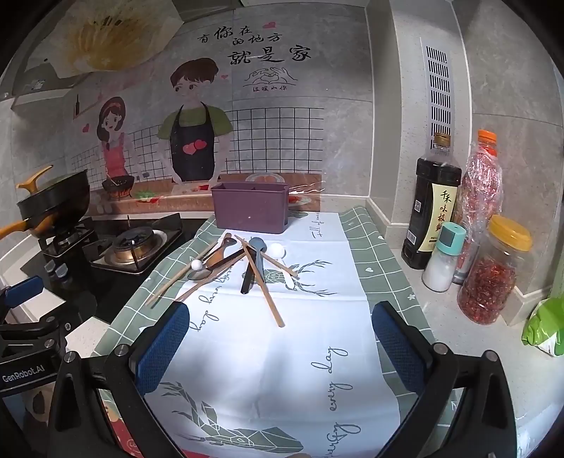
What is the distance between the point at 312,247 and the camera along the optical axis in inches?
18.12

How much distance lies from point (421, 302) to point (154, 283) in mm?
455

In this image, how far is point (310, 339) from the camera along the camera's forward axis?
0.829 ft

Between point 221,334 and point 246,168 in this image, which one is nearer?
point 221,334

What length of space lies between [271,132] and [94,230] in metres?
0.712

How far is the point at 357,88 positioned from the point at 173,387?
28.62 inches

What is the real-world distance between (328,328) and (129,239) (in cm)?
47.1

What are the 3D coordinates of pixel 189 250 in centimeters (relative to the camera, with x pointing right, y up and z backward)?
(-19.1, -2.3, -42.5)

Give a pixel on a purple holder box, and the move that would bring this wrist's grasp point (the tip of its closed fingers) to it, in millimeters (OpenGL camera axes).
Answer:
[250,208], offset (-72, 109, -372)

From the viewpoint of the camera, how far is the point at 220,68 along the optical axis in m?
0.469

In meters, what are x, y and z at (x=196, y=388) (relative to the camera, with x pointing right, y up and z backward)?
(-0.093, -0.163, -0.183)

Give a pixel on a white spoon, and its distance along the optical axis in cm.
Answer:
[277,251], 44.3 cm

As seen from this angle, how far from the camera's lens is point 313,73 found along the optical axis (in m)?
0.460

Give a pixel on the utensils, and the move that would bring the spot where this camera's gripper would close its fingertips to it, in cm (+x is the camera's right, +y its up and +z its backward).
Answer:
[248,279], offset (-5.6, -3.0, -22.4)

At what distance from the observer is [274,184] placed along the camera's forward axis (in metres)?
0.538

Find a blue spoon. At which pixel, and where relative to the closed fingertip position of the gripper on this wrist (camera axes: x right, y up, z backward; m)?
[256, 245], offset (-0.052, 0.024, -0.312)

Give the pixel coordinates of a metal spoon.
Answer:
[199,275]

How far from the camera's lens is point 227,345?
243 millimetres

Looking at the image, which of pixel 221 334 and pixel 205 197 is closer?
pixel 221 334

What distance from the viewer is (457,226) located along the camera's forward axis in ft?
0.922

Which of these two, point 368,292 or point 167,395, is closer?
point 167,395

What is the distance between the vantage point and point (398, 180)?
0.395 meters

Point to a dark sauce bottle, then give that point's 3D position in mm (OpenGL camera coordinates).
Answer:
(432,208), at (267, 55, -314)
